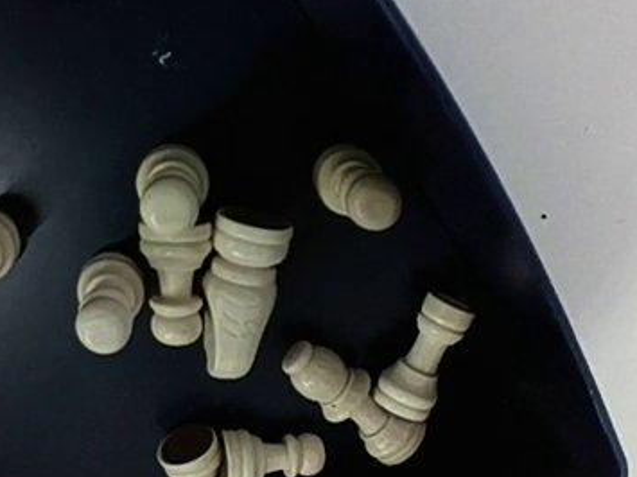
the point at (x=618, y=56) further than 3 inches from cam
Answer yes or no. yes
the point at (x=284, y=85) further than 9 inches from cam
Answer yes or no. no
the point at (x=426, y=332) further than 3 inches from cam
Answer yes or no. yes
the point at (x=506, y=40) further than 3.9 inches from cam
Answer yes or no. yes
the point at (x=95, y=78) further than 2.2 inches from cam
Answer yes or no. yes
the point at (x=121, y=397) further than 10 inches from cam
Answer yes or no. no
